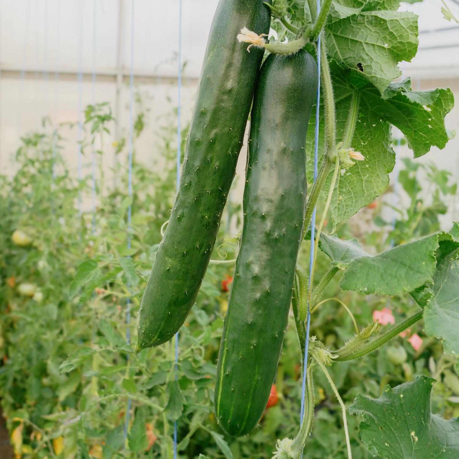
> How far into the scene is point [261, 354], counting from the camera (inches)?
roughly 20.3 inches
> I need to know which of the cucumber leaf at [379, 136] and the dark green cucumber at [267, 240] is farther from the camera.
the cucumber leaf
> does the camera sit more than 10 inches from the yellow flower at [251, 38]
yep
